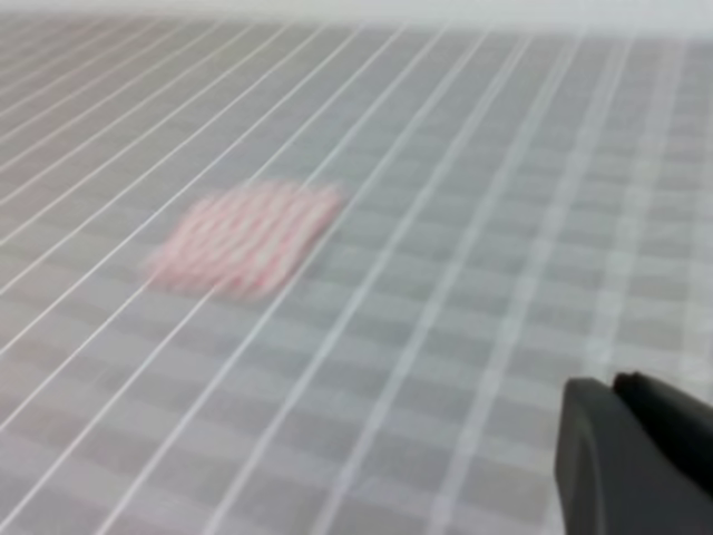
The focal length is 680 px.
**Give the depth of the point at x=240, y=360 relative to the camera. Answer in cm. Number only.**
36.9

**What's the length of the vector from the point at x=61, y=123 to the point at x=88, y=354 (cm)? Number only.**
34.5

**Seen from the camera, which is farther off, the point at x=612, y=55 or the point at x=315, y=513?**
point at x=612, y=55

**ok so the point at x=61, y=123 and the point at x=420, y=195, which one is further away from the camera in this shot**
point at x=61, y=123

